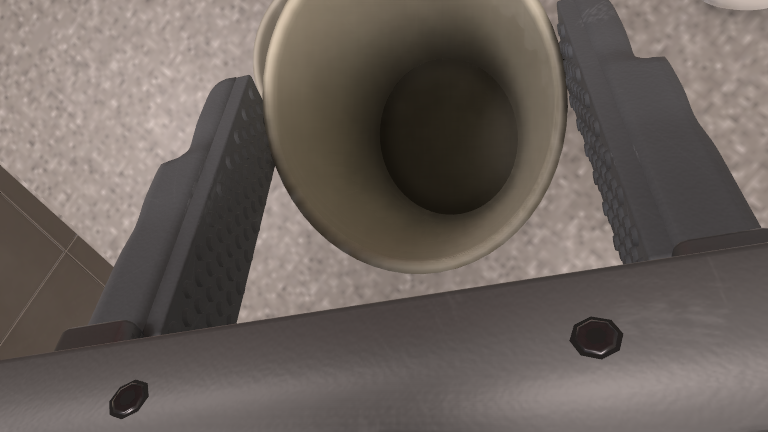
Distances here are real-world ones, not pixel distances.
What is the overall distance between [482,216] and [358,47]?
62 millimetres

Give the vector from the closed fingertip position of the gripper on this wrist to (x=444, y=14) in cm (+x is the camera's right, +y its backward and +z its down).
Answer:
(1.2, -3.9, -2.6)

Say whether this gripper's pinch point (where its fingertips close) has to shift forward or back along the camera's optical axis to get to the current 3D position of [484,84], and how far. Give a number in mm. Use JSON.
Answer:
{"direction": "forward", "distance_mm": 79}

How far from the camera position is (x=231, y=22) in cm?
39.5

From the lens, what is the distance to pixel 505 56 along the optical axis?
192mm

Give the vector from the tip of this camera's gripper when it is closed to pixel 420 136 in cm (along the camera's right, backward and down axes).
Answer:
(0.8, -8.4, 0.4)

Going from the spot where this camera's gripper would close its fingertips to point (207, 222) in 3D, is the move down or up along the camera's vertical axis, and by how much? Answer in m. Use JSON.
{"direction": "down", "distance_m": 0.034}

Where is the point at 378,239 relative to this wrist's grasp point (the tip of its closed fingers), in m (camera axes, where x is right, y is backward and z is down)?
(-0.007, -0.013, 0.038)

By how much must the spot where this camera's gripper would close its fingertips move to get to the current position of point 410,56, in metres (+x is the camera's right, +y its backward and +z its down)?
(0.004, -0.072, -0.022)

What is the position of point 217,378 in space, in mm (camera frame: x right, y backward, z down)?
(-18, -71, 18)

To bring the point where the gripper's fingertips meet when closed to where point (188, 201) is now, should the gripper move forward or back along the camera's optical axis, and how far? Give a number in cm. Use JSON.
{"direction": "back", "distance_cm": 3.1}

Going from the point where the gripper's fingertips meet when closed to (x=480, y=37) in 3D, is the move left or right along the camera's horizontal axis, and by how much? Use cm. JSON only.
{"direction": "right", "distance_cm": 2.4}

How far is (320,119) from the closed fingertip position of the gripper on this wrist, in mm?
38

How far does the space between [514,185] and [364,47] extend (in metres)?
0.060

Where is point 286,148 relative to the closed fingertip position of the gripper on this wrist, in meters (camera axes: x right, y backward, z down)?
(-0.029, -0.005, 0.016)

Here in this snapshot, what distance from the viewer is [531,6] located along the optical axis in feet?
0.461

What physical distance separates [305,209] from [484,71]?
0.107 meters

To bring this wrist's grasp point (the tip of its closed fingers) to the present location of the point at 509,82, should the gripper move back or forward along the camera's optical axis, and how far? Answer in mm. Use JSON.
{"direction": "forward", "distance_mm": 59}

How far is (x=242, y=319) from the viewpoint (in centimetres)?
39.8

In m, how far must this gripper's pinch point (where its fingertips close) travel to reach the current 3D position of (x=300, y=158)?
0.034
